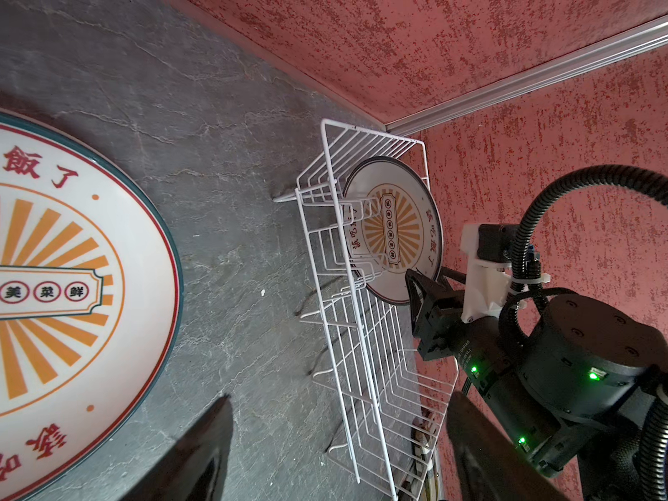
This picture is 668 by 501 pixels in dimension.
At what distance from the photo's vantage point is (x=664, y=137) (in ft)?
1.586

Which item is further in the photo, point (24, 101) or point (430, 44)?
point (430, 44)

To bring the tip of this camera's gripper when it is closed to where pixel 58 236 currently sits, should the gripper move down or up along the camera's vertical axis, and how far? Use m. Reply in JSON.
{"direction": "up", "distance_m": 0.059}

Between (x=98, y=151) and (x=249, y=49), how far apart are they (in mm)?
237

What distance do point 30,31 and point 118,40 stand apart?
0.056m

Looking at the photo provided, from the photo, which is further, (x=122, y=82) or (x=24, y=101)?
(x=122, y=82)

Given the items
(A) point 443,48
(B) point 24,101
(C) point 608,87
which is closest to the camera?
(B) point 24,101

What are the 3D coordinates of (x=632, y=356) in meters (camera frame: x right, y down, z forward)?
(0.178, 0.059, 0.164)

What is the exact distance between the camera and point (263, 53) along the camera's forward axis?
14.96 inches

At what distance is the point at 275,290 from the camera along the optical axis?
35.4 centimetres

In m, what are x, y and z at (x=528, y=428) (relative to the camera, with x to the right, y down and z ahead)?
(0.146, 0.125, 0.208)

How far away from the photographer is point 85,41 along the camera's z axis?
22.1 centimetres

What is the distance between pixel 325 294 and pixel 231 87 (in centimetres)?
28.3

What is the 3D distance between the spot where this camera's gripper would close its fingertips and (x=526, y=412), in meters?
0.200

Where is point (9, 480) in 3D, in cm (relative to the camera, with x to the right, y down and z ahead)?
(-17.8, 11.8, 15.9)

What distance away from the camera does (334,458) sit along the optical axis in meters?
0.409

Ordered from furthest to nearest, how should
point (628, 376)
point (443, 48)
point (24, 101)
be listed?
point (443, 48) > point (24, 101) > point (628, 376)

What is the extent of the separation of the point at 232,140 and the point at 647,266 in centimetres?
73.6

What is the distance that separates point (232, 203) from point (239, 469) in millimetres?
261

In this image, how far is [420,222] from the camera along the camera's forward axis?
0.358 m

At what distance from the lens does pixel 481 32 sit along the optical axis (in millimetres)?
421

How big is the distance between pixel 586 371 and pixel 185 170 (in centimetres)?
34.6

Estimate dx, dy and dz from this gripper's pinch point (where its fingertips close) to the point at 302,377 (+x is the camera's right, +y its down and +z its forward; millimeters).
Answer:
(-43, 108, 283)

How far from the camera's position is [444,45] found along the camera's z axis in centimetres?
44.0

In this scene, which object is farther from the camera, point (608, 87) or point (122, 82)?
point (608, 87)

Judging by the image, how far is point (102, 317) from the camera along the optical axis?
0.209 meters

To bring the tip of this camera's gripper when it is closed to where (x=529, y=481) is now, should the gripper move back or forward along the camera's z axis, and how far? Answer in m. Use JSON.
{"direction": "back", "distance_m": 0.035}
